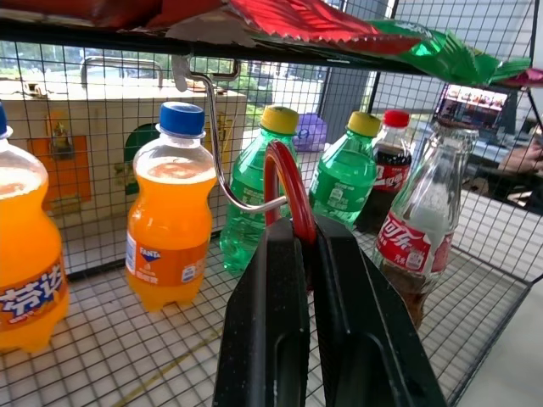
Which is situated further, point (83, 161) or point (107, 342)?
point (83, 161)

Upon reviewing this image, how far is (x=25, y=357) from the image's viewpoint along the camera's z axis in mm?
213

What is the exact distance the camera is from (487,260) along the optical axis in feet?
1.396

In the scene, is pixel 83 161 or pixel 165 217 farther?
pixel 83 161

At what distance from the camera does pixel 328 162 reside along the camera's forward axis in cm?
33.1

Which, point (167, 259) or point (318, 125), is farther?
point (318, 125)

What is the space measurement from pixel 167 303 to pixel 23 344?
0.093 metres

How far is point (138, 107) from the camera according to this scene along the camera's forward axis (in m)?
0.346

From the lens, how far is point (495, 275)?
398 millimetres

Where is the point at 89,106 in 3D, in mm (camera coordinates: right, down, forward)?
(-170, -93, 311)

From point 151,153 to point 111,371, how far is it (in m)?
0.143

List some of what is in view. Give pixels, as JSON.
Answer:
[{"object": "wire hook", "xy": [216, 147]}]

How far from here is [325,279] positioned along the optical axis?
0.223 ft

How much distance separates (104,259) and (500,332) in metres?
0.365

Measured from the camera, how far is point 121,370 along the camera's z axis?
0.216 meters

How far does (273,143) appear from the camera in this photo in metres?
0.096

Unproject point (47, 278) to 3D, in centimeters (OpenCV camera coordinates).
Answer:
(-13.5, 4.4, 20.0)

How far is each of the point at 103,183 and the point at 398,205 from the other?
0.941ft
